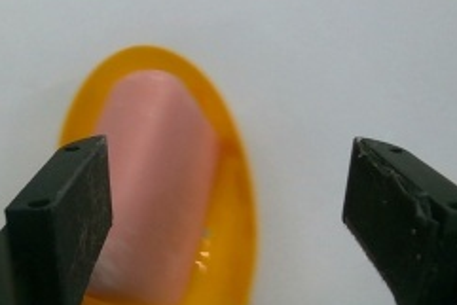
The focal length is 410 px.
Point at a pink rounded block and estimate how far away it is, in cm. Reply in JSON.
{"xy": [156, 186], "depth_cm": 14.1}
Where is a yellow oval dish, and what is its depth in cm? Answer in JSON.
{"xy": [232, 233], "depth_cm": 16.8}
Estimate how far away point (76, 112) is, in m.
0.161
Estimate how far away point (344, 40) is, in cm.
24.9
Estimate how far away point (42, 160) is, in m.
0.208
